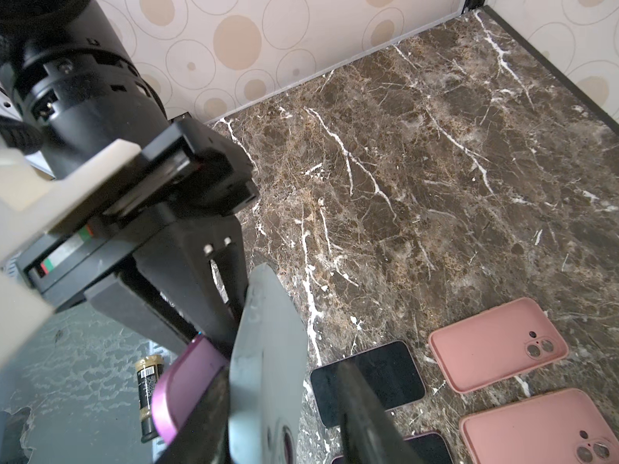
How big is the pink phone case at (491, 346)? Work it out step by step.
Real size: about 15.3 cm
Edges: (439, 365), (552, 324)
Size in the image = sqrt((552 - 439)^2 + (365 - 324)^2) = 120 px
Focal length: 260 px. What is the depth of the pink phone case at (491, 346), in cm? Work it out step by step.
Depth = focal length * real size / size in the image = 260 * 15.3 / 120 = 33.1 cm
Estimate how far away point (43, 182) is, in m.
0.075
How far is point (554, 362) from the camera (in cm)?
32.9
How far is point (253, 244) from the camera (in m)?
0.483
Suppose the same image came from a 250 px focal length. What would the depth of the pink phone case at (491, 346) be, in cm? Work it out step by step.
Depth = focal length * real size / size in the image = 250 * 15.3 / 120 = 31.9 cm
